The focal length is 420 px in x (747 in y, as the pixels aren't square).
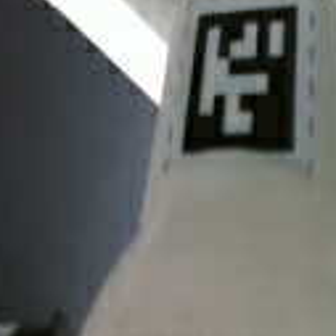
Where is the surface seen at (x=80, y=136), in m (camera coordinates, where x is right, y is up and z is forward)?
(-0.054, 0.011, 0.266)

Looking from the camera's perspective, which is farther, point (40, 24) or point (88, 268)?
point (88, 268)

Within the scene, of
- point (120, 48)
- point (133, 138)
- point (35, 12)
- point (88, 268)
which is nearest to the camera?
point (120, 48)

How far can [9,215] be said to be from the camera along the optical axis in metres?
0.30

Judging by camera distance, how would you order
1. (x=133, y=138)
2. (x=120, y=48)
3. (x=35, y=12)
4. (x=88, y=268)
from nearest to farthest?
(x=120, y=48) < (x=35, y=12) < (x=133, y=138) < (x=88, y=268)

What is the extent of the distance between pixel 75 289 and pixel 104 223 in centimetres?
5.3

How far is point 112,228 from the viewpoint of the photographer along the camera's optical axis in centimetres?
29.7

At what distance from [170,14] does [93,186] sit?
10.5 centimetres

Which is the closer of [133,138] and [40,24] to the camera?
[40,24]

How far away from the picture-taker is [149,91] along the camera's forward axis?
0.21 metres

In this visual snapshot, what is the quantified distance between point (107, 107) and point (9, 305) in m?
0.15

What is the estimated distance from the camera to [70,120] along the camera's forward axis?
0.860 feet

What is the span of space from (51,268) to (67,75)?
10.8 centimetres

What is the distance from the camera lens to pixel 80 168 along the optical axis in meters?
0.28

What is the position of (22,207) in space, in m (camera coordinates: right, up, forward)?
(-0.100, -0.015, 0.300)

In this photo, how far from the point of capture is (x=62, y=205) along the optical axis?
0.29 m

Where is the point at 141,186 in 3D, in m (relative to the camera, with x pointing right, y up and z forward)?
(-0.017, -0.007, 0.277)

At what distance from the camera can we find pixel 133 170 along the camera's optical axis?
0.27 metres

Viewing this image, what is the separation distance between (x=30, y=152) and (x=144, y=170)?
74 mm

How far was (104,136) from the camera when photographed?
263mm

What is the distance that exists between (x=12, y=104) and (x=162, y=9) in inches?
4.43

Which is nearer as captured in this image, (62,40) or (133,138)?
(62,40)

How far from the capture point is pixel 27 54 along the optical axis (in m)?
0.25
